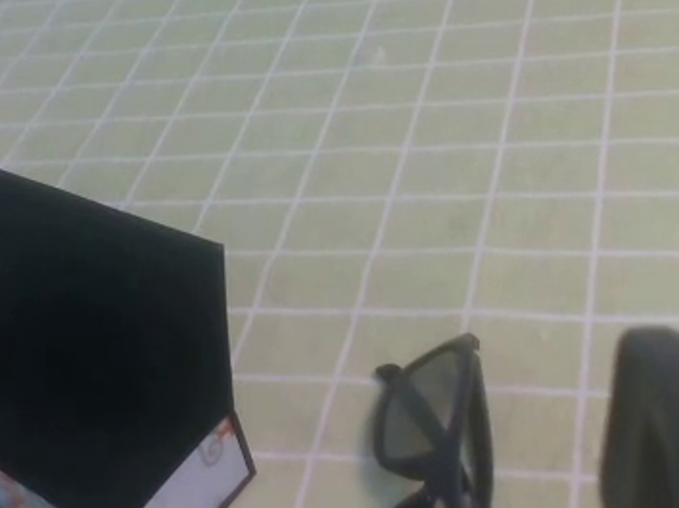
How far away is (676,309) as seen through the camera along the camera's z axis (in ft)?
1.580

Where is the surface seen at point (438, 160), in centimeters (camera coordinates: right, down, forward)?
(5.0, -4.8, 59.2)

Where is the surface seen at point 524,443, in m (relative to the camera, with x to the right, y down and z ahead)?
(0.068, 0.070, 0.442)

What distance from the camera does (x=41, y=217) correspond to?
44.4 cm

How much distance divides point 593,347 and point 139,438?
18.3 cm

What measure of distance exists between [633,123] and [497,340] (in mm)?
161

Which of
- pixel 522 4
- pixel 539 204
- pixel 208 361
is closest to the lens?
pixel 208 361

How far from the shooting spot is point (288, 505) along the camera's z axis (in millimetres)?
440

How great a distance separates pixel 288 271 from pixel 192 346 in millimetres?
137

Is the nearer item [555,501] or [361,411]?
[555,501]

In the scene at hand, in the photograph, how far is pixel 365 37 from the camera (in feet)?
2.312

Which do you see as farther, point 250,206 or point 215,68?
point 215,68

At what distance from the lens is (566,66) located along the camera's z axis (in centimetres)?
63.5

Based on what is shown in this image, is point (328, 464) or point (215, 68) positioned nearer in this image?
point (328, 464)

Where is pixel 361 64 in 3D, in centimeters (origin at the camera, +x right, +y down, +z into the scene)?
(1.3, -11.2, 68.2)

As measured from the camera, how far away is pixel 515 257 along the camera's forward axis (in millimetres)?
524

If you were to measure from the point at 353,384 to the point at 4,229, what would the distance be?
156 millimetres

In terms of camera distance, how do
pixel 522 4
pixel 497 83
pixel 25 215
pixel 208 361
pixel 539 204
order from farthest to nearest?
pixel 522 4
pixel 497 83
pixel 539 204
pixel 25 215
pixel 208 361

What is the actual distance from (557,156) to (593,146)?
18 millimetres

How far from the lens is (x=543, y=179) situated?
56.3 centimetres

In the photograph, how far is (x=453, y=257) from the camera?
531 mm

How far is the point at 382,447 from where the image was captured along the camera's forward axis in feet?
1.442

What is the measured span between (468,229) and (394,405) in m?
0.122
